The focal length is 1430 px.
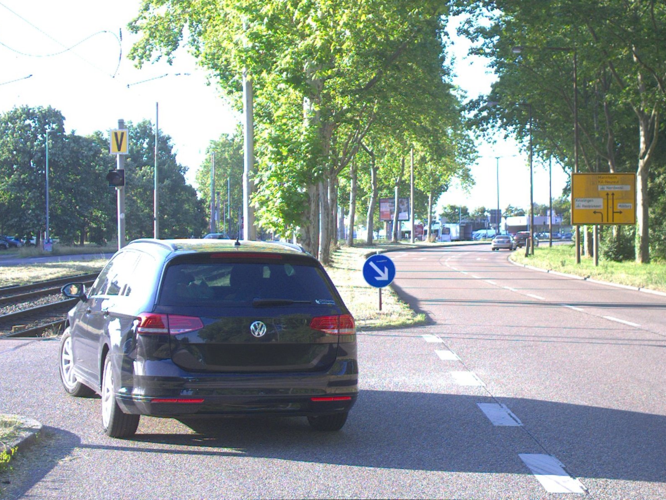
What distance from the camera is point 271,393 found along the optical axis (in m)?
9.40

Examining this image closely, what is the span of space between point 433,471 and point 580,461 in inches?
44.0

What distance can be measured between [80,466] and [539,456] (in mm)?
3146

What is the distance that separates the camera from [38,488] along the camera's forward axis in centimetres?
850

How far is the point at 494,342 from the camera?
20.8 m

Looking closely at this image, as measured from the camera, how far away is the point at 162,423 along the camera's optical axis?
9.48 metres

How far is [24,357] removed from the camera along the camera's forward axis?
17448 mm

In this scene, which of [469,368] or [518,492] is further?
[469,368]

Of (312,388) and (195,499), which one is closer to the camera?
(195,499)

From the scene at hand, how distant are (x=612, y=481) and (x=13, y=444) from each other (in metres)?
3.96

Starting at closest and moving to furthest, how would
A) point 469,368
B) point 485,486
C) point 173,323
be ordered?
point 485,486
point 173,323
point 469,368

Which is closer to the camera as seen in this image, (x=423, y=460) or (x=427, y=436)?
(x=423, y=460)

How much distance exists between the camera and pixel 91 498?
27.3 feet

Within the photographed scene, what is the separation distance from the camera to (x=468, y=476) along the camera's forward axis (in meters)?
9.04

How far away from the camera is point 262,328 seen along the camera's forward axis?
9543mm

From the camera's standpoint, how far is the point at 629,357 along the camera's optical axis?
60.2 feet

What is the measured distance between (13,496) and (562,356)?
11.2 m

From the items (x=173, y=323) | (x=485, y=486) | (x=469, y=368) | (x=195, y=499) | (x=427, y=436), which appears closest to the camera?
(x=195, y=499)

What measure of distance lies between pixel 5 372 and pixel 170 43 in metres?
44.3

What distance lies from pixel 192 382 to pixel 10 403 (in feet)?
12.8

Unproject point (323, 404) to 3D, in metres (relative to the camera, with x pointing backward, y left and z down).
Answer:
(-9.52, 0.06, 1.02)

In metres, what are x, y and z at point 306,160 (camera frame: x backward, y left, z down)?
(-36.08, 0.66, -2.24)

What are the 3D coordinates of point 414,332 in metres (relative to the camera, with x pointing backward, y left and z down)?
(-22.73, -1.30, 1.30)
